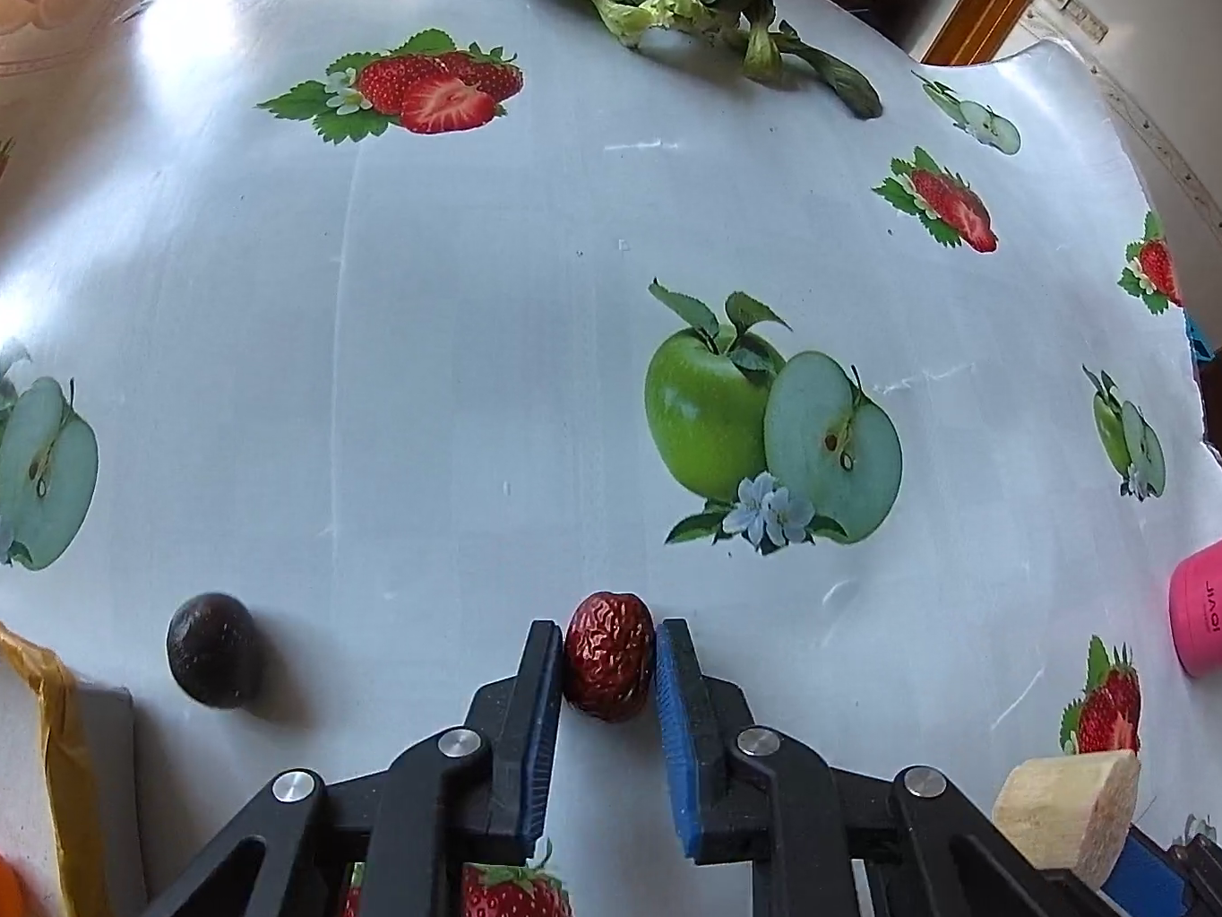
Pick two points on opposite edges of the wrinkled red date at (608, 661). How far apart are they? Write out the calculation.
Real span ≈ 2.9 cm
Edge pixels: (605, 720), (612, 592)
Span in the image = √((612 − 605)² + (720 − 592)²) = 128 px
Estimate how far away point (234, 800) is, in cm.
9.9
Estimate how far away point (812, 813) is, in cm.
6.2
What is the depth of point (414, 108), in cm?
14.7
